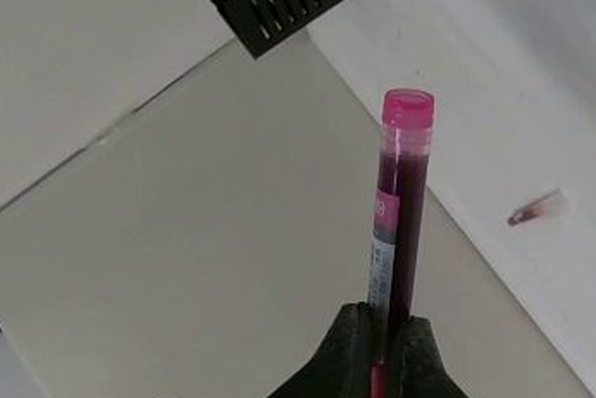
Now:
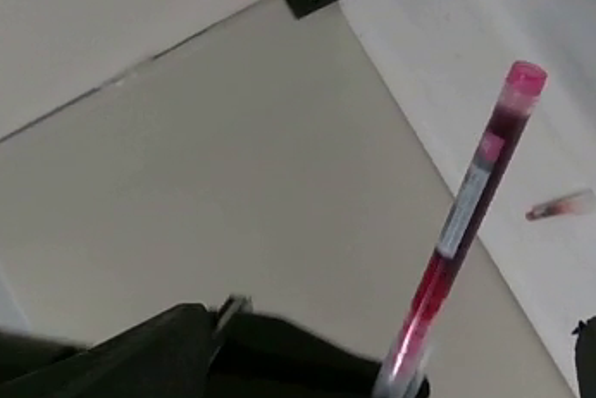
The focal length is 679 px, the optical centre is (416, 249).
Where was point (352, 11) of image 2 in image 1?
[320, 38]
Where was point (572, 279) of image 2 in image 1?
[563, 279]
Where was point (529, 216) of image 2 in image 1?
[510, 221]
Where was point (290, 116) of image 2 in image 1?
[273, 150]
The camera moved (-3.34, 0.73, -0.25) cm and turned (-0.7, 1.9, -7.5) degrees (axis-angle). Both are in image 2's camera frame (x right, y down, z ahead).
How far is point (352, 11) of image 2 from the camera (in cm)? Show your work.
Same point in image 1: (320, 38)
Lens distortion: small
Without the rotation = (320, 38) rotated by (0.7, -1.9, 7.5) degrees = (326, 16)
Shift in x = 326 - 352 = -26 px
Pixels from centre = 326 - 416 = -90 px
Depth = (focal length × move right - pixels from centre × move ahead) / shift = (679 × (-3.34) - (-90) × (-0.25)) / (-26) = (-2267.86 - 22.5) / (-26) = -2290.36 / (-26) = 88.1 cm
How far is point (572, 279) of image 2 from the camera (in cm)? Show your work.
Same point in image 1: (563, 279)
Lens distortion: small
Without the rotation = (563, 279) rotated by (0.7, -1.9, 7.5) degrees = (535, 288)
Shift in x = 535 - 572 = -37 px
Pixels from centre = 535 - 416 = 119 px
Depth = (focal length × move right - pixels from centre × move ahead) / shift = (679 × (-3.34) - 119 × (-0.25)) / (-37) = (-2267.86 - (-29.75)) / (-37) = -2238.11 / (-37) = 60.5 cm
